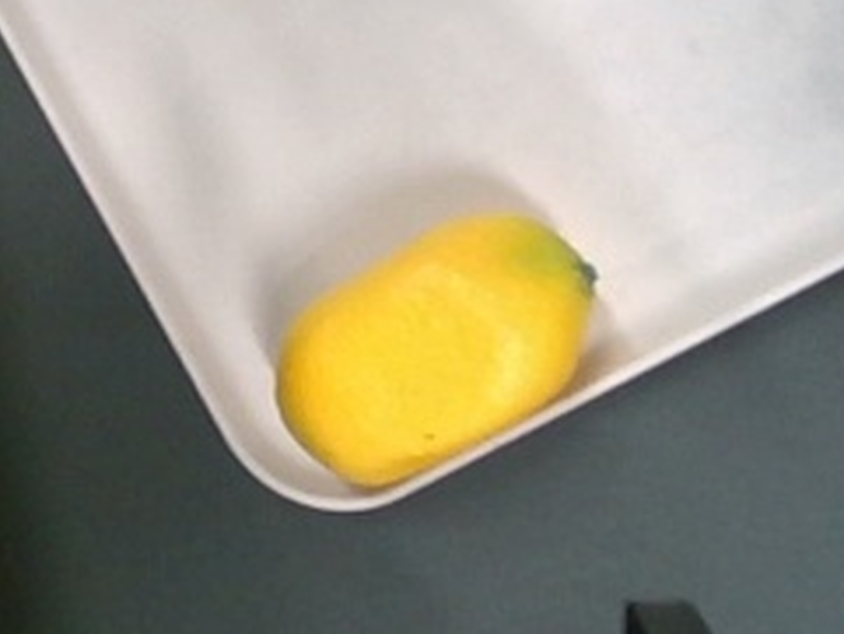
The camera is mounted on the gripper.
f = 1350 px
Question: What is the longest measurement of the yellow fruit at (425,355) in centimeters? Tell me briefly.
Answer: I'd say 7.9 cm.

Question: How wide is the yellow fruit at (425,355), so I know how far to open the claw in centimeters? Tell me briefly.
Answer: 4.8 cm, roughly.

